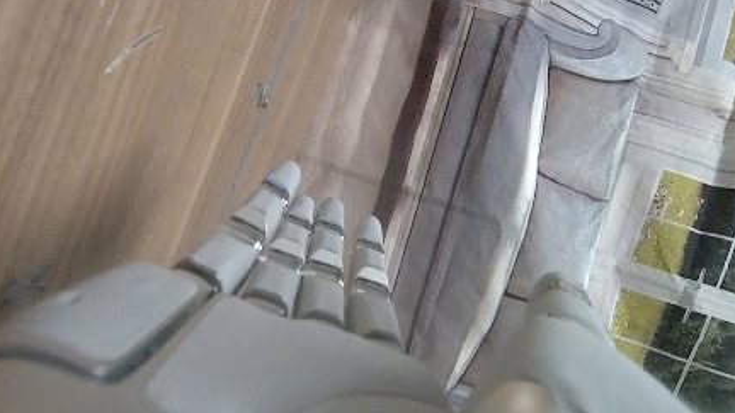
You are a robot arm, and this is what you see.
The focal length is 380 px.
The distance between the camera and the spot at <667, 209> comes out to 25 inches.
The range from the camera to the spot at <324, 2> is 18 inches.
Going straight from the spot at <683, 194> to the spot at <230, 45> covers 29 inches.
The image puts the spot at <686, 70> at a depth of 26 inches.
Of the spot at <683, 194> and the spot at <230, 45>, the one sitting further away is the spot at <683, 194>.
